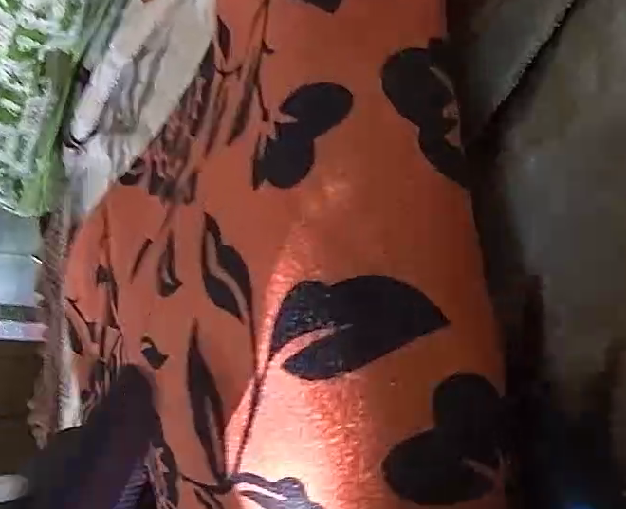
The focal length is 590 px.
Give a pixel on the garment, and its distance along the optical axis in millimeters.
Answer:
[327,266], 101 millimeters

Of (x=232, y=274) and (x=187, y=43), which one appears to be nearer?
(x=232, y=274)

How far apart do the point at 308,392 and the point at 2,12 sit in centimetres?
55.1

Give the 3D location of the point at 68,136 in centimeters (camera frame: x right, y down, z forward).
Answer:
(-29.5, -13.8, 65.1)

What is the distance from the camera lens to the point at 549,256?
0.379 ft

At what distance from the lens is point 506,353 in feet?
0.404

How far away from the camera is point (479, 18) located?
0.133 meters

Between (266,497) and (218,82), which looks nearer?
(266,497)

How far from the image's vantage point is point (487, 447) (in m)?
0.092

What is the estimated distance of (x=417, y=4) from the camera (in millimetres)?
115

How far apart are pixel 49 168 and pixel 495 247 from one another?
660 mm

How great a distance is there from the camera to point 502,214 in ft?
0.419

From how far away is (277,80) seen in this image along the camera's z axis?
117 mm

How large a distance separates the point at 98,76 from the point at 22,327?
0.786 m

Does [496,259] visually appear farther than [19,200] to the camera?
No

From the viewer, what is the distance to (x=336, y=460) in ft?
0.309

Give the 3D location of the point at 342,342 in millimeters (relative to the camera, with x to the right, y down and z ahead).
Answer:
(5, 15, 96)
